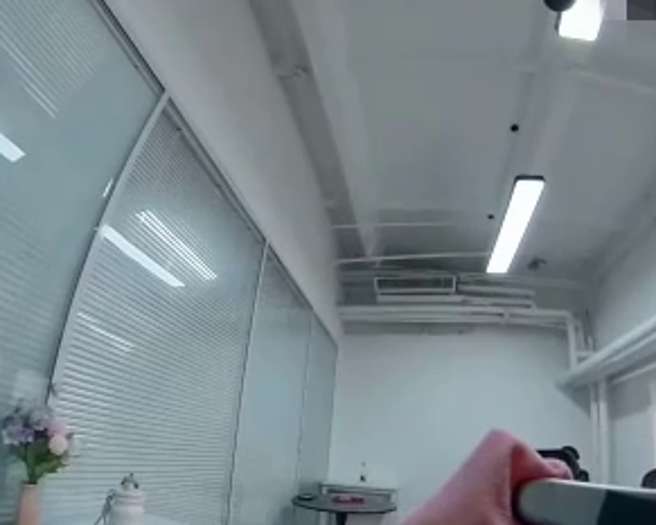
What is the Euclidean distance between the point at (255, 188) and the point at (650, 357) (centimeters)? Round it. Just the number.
370
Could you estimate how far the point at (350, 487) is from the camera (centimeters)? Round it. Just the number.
302
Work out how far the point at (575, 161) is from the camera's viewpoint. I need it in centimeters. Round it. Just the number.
248
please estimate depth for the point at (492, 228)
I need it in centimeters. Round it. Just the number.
347
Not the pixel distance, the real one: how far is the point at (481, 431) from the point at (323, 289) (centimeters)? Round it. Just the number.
237
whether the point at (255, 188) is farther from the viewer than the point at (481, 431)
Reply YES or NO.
NO.
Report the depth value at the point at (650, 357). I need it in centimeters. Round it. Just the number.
239
